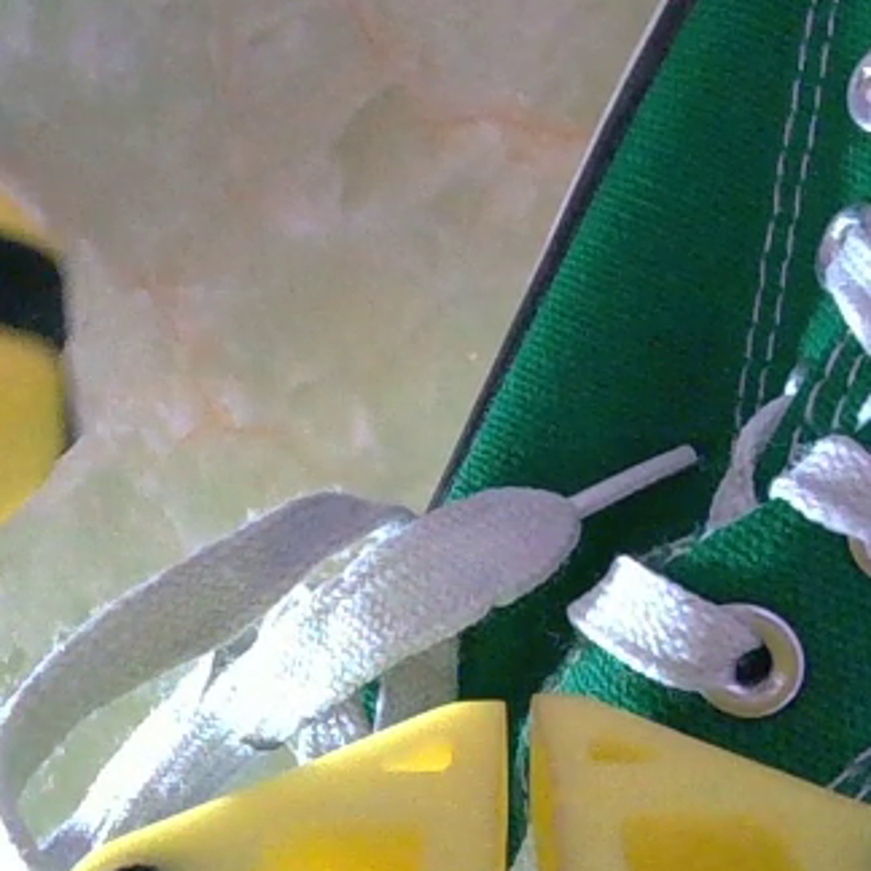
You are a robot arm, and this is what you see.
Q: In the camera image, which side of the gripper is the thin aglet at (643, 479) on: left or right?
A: Right.
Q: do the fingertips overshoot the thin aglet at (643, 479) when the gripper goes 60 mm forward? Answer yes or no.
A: Yes.
